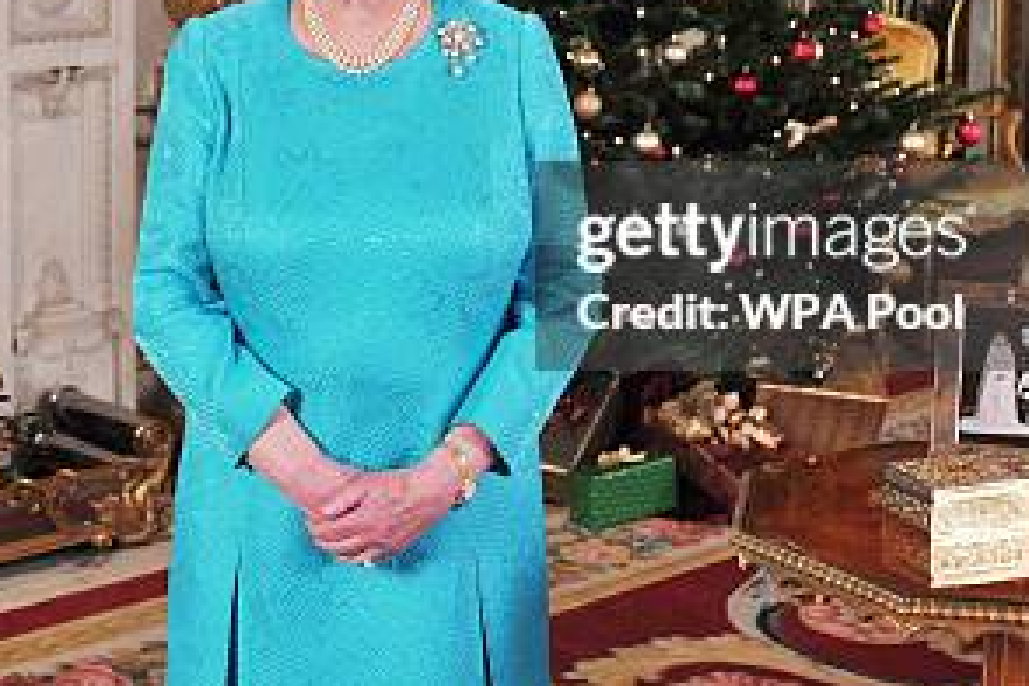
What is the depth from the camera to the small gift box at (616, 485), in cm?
580.1
